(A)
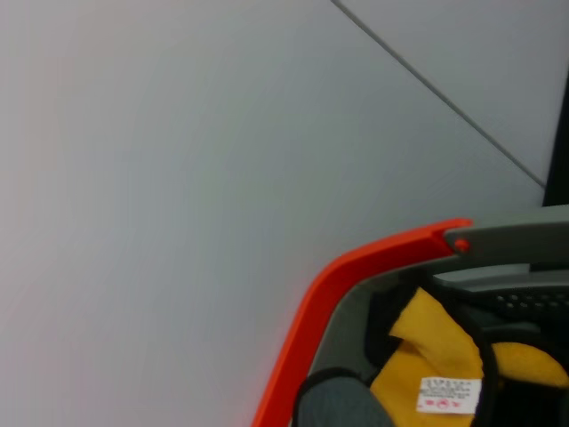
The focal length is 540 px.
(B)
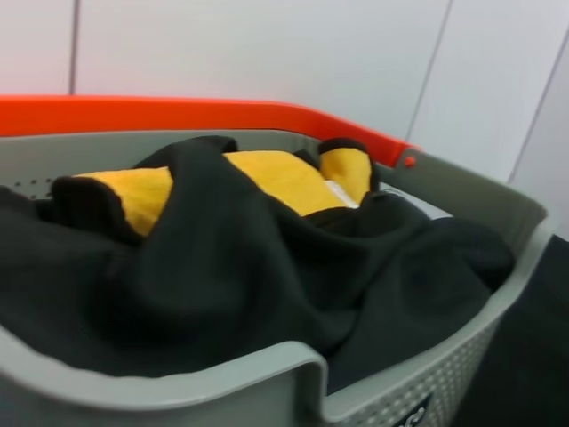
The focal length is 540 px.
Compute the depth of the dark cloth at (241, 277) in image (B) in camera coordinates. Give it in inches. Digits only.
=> 7.8
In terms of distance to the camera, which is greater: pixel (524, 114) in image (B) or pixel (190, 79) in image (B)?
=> pixel (524, 114) in image (B)
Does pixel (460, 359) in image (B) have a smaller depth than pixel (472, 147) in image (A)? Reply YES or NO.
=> YES
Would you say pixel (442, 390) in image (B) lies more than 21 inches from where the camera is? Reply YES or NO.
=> NO
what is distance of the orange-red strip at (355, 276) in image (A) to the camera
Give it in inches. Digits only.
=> 15.1
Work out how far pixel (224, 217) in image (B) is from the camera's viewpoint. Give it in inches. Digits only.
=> 8.5
